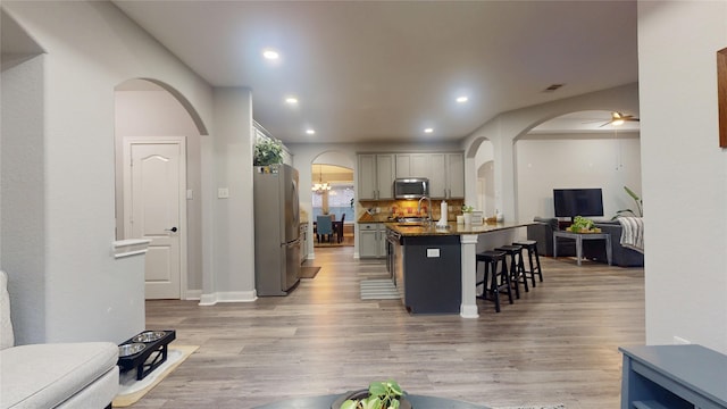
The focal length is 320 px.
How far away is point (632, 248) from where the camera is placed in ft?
18.5

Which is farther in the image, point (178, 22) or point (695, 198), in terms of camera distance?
point (178, 22)

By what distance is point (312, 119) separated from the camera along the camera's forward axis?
5633 millimetres

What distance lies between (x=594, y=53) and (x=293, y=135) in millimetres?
5230

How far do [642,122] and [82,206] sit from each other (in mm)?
3587

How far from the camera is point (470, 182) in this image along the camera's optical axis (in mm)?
7449

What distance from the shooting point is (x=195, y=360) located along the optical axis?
252 cm

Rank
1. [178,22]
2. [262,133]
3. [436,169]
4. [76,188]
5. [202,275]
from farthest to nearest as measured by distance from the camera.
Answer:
[436,169], [262,133], [202,275], [178,22], [76,188]

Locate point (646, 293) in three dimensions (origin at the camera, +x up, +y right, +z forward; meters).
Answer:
(-0.54, 1.72, 1.95)

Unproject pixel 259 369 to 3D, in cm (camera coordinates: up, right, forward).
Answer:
(-122, -77, 236)

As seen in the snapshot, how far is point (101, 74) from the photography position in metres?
2.29

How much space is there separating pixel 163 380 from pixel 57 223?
1243mm

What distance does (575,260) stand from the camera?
6652mm

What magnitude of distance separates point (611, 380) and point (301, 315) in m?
2.75

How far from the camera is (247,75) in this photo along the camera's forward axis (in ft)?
12.2

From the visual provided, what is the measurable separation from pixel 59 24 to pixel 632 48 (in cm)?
480

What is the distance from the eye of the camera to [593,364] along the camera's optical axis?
2.37 meters

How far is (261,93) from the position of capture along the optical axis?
4312mm

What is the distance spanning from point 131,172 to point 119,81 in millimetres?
2138

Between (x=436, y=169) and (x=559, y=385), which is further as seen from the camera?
(x=436, y=169)

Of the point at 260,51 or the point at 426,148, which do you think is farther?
the point at 426,148

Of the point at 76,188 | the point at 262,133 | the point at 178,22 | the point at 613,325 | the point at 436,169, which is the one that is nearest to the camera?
the point at 76,188

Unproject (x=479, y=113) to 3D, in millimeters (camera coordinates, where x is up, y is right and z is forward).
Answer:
(1558, 1984, 5445)
